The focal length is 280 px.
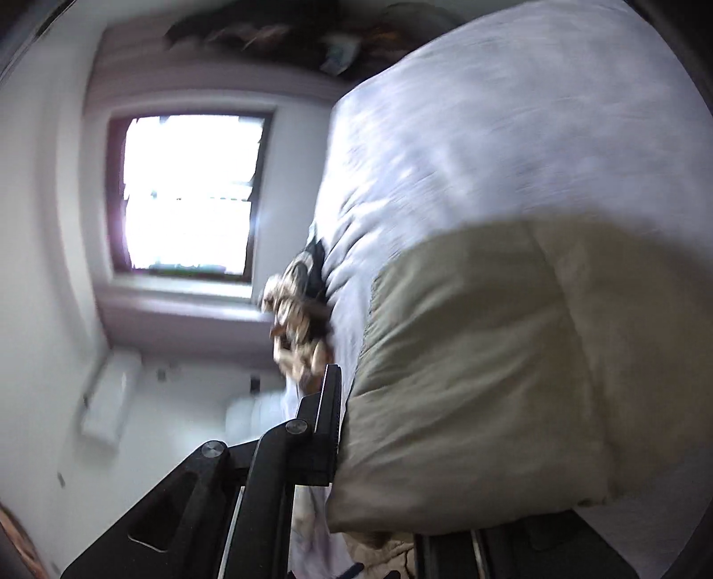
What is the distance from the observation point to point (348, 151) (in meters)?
0.72

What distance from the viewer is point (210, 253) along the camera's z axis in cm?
196.7

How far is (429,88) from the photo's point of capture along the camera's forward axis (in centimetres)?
29.6

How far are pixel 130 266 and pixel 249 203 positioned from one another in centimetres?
122.3

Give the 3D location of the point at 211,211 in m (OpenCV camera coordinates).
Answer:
(-1.020, -0.689, 1.770)

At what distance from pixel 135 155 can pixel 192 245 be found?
901mm

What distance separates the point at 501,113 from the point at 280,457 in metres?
0.30

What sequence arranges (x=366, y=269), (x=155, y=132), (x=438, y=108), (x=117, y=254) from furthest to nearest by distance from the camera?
(x=117, y=254) > (x=155, y=132) > (x=366, y=269) > (x=438, y=108)

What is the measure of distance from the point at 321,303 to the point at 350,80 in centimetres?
124.2

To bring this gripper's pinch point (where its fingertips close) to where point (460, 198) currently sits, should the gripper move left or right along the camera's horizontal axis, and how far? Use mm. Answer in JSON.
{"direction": "right", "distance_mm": 125}

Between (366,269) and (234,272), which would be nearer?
(366,269)

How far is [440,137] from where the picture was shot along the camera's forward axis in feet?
0.98

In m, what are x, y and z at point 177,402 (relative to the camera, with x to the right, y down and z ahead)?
(-1.407, 0.803, 1.830)

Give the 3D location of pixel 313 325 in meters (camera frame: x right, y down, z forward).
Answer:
(-0.120, 0.070, 0.913)

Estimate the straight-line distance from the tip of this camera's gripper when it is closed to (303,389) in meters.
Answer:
0.87

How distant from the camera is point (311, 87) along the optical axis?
3.749 feet

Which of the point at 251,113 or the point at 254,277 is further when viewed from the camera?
the point at 254,277

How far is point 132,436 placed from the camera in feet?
4.65

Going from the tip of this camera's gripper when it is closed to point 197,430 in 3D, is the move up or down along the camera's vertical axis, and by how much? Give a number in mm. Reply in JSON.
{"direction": "down", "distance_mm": 934}

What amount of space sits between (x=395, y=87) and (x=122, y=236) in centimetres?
227.6

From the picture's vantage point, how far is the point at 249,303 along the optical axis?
6.725 ft

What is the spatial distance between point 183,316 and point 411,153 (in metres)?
2.02

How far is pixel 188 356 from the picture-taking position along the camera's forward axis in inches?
84.39

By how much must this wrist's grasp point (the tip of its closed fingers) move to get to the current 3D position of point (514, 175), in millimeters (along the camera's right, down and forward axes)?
(145, -151, 62)

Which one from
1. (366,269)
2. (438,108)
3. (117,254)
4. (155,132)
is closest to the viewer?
(438,108)

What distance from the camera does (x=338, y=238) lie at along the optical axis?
788 mm
